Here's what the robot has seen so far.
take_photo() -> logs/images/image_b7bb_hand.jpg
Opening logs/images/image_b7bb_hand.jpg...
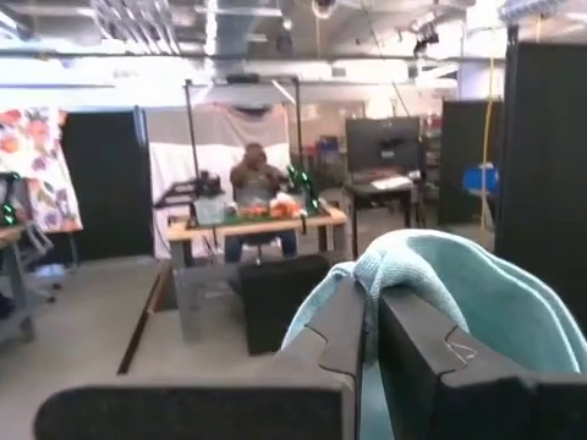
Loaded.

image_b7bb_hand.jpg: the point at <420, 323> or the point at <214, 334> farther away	The point at <214, 334>
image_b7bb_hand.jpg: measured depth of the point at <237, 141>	13.6 ft
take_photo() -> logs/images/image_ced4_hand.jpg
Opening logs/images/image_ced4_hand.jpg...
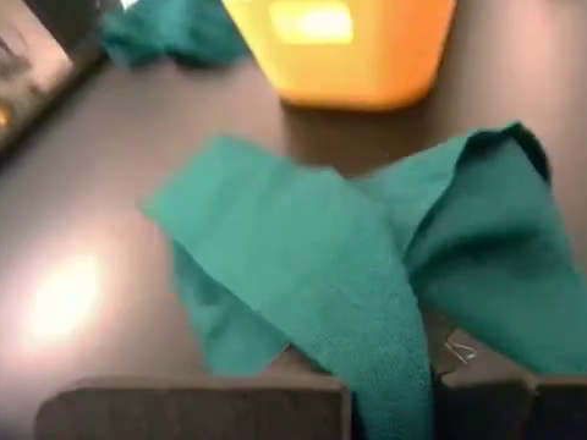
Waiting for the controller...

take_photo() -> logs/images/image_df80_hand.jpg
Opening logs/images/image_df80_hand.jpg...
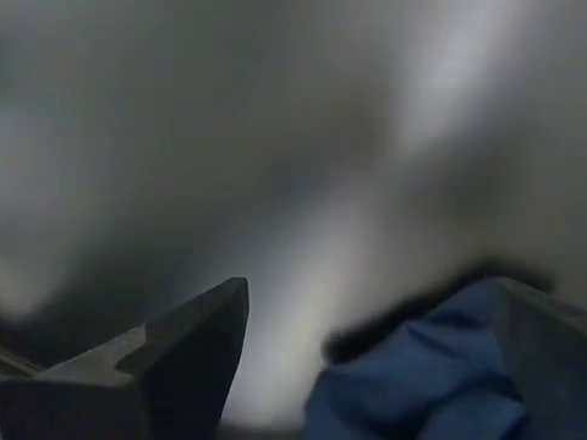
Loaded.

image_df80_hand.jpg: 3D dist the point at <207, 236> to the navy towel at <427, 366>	0.4 ft
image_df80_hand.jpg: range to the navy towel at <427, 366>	0.5 ft
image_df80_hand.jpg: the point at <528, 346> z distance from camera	0.3 ft
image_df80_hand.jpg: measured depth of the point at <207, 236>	0.6 ft
